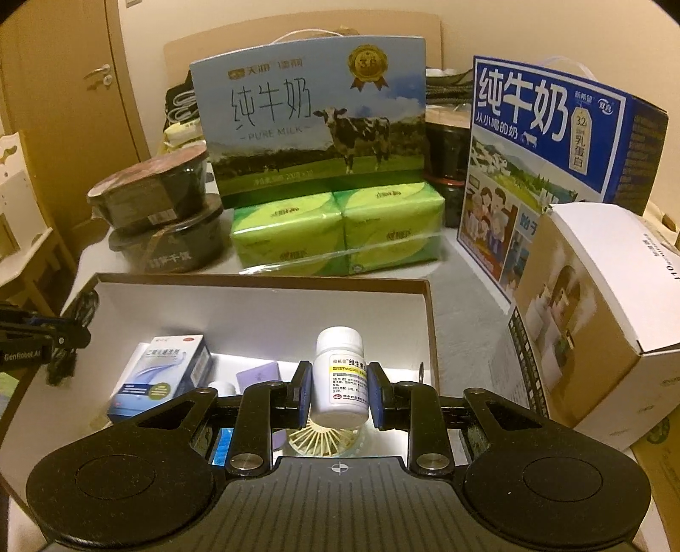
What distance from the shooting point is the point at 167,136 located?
0.81 metres

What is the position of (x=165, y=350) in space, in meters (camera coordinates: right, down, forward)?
(-0.176, 0.056, 0.284)

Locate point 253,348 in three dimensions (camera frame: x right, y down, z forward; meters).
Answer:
(-0.086, 0.055, 0.313)

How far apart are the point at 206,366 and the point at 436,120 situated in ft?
1.39

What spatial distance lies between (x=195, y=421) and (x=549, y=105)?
33.8 cm

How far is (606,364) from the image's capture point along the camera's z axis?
0.370ft

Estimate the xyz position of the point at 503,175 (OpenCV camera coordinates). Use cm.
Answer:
(18.9, -13.7, 31.2)

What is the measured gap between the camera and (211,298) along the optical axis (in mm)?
269

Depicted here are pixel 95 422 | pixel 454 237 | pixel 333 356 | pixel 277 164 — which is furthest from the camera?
pixel 454 237

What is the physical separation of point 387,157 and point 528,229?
196 millimetres

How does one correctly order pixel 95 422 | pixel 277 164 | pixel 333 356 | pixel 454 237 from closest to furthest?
pixel 333 356, pixel 95 422, pixel 277 164, pixel 454 237

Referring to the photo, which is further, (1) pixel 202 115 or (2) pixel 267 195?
(2) pixel 267 195

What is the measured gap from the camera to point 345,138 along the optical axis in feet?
1.16

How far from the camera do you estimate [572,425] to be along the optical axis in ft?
0.45

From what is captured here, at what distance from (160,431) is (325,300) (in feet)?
0.64

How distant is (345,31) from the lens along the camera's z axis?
985 millimetres

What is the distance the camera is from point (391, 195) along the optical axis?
383 mm

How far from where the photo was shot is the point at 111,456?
48 mm

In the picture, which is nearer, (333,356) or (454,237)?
(333,356)

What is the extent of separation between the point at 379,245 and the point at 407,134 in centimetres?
14.8

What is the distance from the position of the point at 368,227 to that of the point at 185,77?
4.438 feet

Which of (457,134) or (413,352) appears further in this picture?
(457,134)

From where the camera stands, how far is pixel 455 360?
31.1 centimetres
